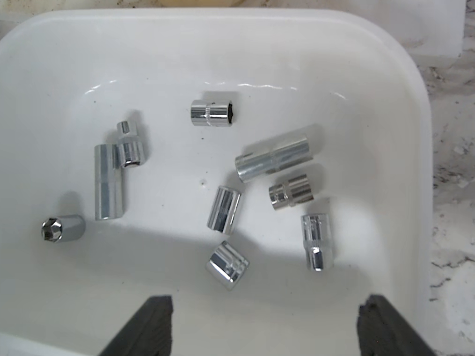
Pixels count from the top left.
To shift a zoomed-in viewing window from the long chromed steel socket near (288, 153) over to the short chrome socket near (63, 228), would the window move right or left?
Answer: left
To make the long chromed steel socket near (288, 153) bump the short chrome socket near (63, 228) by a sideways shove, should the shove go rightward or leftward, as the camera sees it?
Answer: leftward
